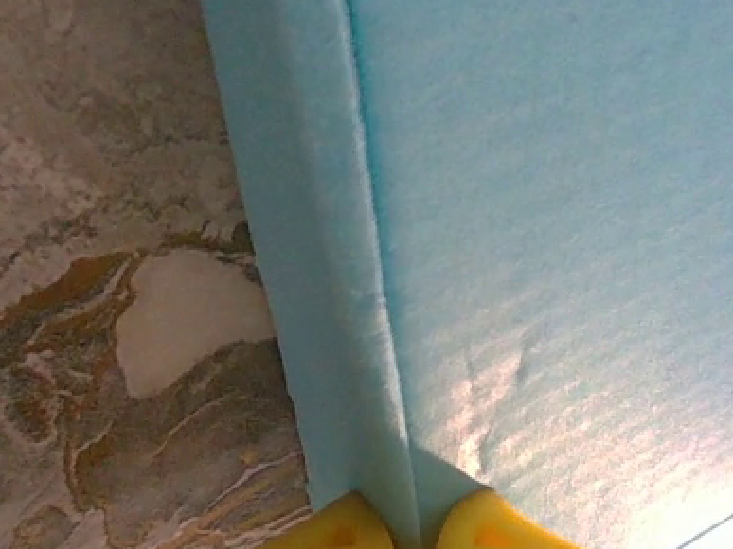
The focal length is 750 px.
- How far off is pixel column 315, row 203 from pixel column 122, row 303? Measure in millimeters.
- 27mm.
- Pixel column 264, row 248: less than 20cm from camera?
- Yes.
